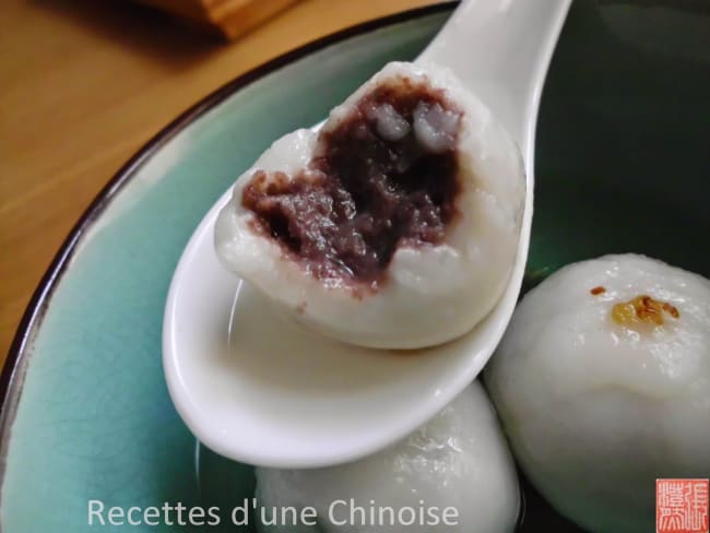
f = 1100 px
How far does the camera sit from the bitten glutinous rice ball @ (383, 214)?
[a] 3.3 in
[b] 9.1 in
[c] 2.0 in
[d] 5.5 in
[d] 5.5 in
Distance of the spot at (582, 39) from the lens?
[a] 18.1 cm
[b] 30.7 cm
[a] 18.1 cm
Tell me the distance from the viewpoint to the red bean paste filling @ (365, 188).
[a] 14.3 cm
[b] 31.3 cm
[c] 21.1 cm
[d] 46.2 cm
[a] 14.3 cm
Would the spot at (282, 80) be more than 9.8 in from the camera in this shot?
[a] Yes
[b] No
[b] No
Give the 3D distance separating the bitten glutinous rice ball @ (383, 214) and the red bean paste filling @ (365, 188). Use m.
0.005 m
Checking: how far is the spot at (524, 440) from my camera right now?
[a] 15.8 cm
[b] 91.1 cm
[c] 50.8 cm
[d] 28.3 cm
[a] 15.8 cm
